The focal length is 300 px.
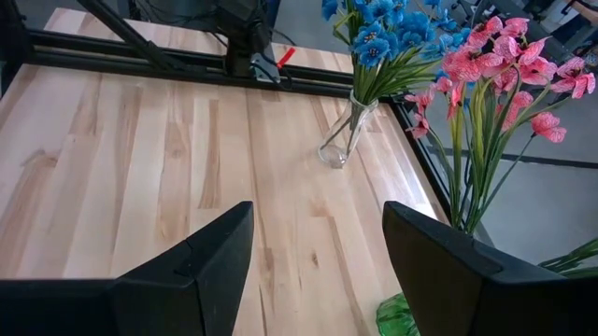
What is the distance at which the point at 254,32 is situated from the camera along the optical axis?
0.529m

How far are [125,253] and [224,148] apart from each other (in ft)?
0.706

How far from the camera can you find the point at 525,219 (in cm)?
192.5

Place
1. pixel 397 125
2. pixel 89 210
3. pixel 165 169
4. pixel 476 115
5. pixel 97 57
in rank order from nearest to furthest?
pixel 476 115, pixel 89 210, pixel 165 169, pixel 97 57, pixel 397 125

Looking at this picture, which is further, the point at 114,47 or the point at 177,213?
the point at 114,47

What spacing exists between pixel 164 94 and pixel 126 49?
121 millimetres

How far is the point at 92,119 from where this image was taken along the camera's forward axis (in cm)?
47.2

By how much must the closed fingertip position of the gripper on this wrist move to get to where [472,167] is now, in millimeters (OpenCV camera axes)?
(147, -16, 162)

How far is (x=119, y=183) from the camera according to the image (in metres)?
0.421

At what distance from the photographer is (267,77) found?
629mm

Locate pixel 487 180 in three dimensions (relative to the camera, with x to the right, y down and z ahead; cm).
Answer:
(16.5, 1.4, 26.3)

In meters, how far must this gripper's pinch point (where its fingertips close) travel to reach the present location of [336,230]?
0.379

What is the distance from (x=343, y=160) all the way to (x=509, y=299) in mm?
514

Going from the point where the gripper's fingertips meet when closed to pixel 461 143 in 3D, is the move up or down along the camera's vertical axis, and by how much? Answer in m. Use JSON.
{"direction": "up", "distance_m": 0.038}

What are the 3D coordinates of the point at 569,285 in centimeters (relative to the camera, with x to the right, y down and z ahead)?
(3.9, 1.7, 4.3)

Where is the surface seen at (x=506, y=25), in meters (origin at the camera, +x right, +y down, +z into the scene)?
(0.178, -0.118, 0.255)

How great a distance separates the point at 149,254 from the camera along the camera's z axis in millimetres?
376

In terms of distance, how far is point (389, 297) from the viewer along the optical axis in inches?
16.99

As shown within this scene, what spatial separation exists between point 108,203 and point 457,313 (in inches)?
17.32

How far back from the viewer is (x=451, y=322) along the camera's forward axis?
0.227ft

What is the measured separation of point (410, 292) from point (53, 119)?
55.2cm

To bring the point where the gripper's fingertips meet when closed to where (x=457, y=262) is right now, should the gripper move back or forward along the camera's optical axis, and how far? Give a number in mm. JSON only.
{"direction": "back", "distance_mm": 43}

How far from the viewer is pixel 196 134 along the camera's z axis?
512mm

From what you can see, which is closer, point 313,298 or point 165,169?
point 313,298

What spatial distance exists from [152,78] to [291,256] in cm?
41.4

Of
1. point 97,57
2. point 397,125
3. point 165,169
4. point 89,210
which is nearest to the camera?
point 89,210

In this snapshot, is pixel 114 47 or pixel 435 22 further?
pixel 114 47
